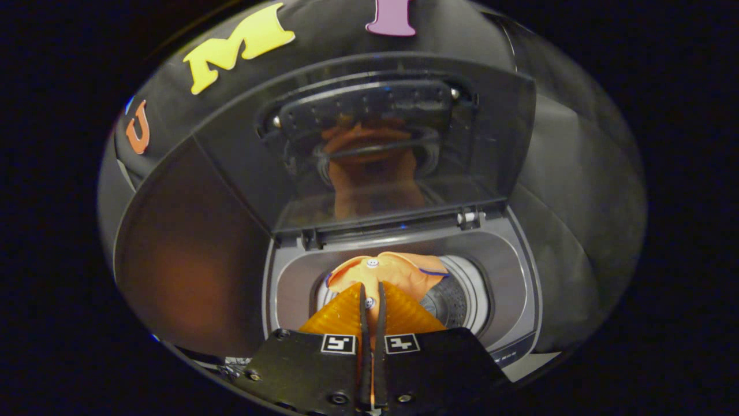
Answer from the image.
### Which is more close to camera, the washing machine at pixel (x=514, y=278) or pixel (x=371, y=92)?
pixel (x=371, y=92)

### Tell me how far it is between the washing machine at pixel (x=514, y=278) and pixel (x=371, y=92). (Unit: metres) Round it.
around 0.29 metres

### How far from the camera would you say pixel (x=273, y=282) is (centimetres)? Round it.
around 22 centimetres

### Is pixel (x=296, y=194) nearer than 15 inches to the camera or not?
yes

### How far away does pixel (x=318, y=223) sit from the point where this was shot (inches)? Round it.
around 9 inches

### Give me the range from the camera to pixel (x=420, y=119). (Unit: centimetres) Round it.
around 14 centimetres

